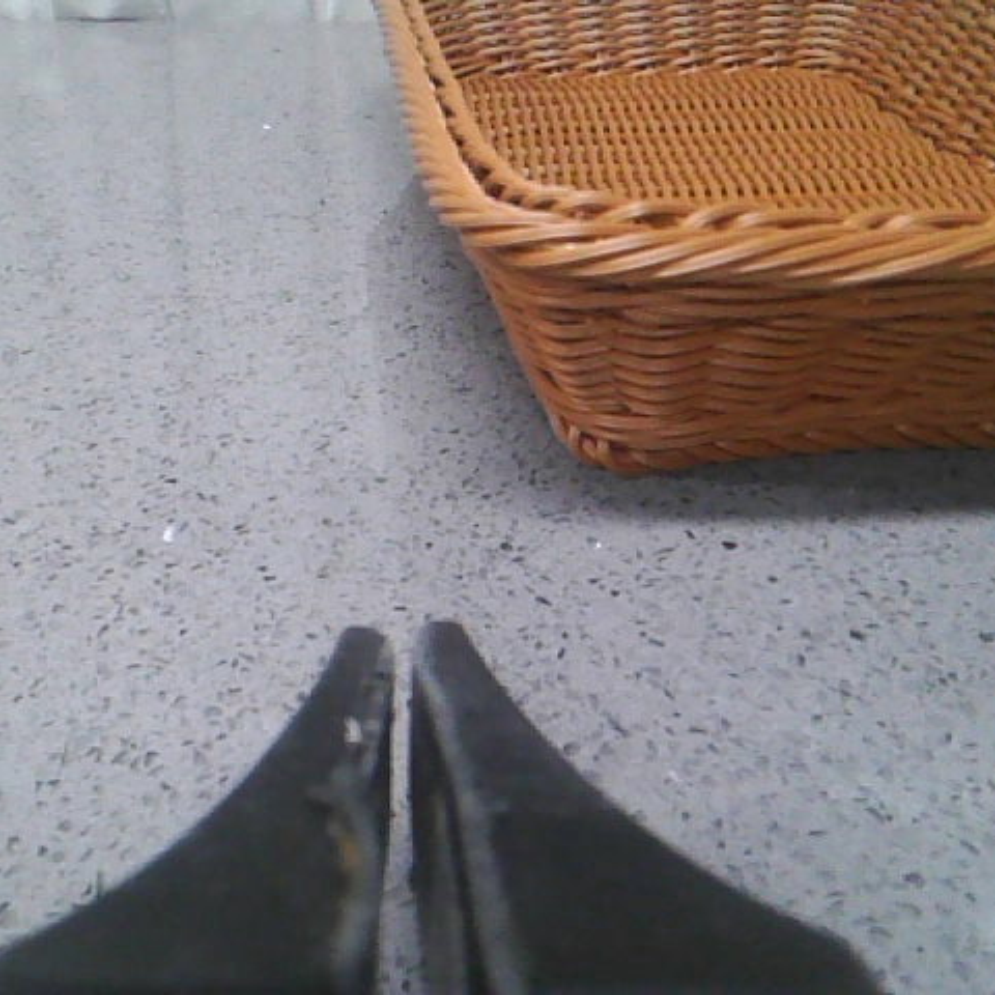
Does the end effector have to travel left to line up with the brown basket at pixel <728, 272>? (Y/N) N
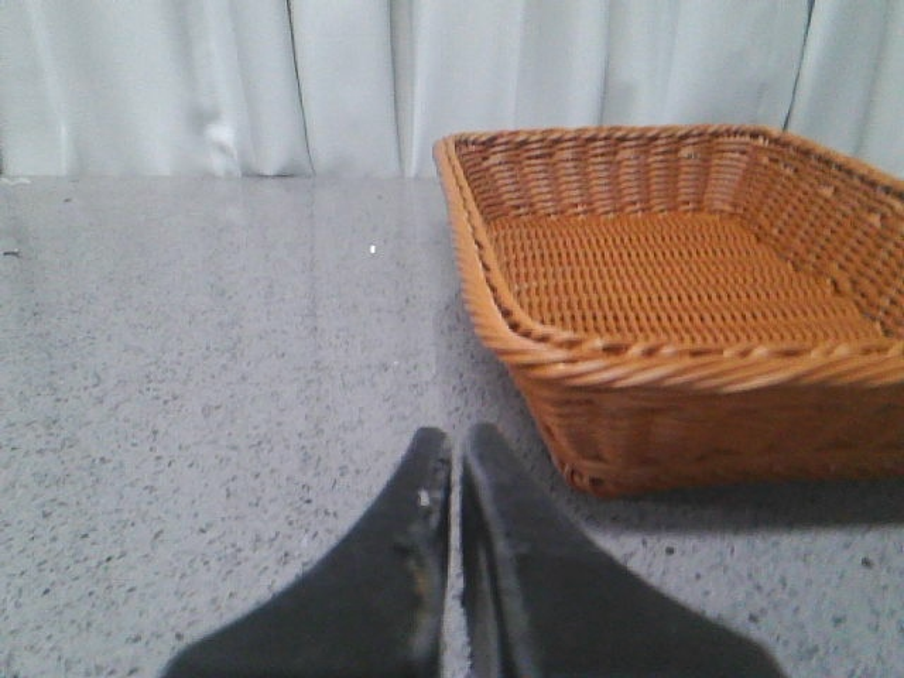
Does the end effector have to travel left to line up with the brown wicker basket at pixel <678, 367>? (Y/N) N
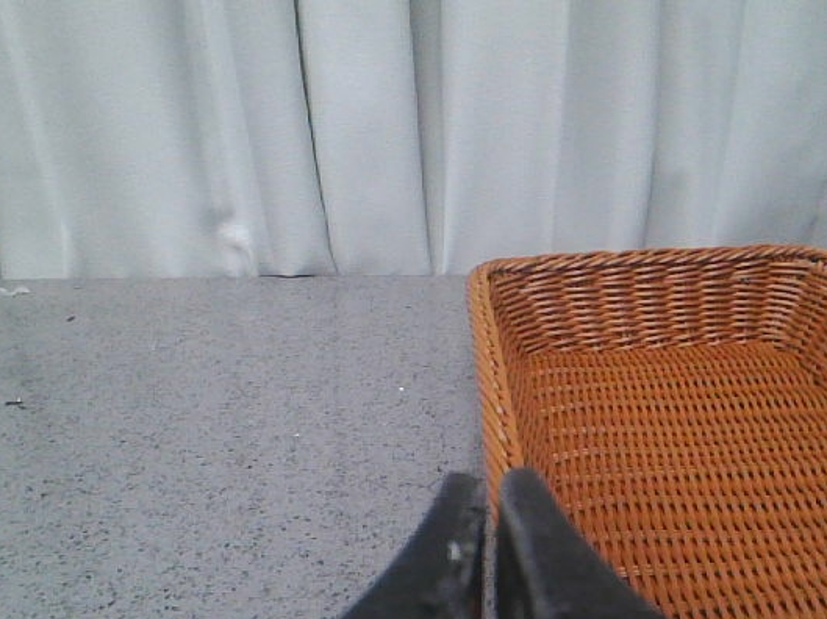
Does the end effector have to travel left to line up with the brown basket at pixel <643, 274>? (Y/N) N
